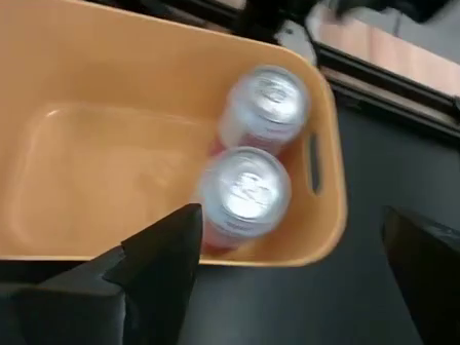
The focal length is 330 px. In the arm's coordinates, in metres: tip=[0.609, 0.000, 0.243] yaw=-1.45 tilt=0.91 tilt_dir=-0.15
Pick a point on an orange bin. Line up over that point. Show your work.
Orange bin: at (18, 181)
Spot straight below the gripper: (187, 300)
Gap right in the image: about -0.159 m
Gap up in the image: about 0.089 m
Image right, in the arm's axes = (cos(yaw), sin(yaw)) = (cos(-1.45), sin(-1.45)) = (0.121, -0.993)
Image up, in the arm's axes = (-sin(yaw), cos(yaw)) = (0.993, 0.121)
Move = gap right * image right + gap up * image up = -0.159 * (0.121, -0.993) + 0.089 * (0.993, 0.121) = (0.069, 0.169) m
Target = tip + move = (0.609, 0.000) + (0.069, 0.169) = (0.678, 0.169) m
Length of the move = sqrt(0.069^2 + 0.169^2) = 0.183 m
Lined up before moving (within 0.02 m)? 0.183 >= 0.02, so no
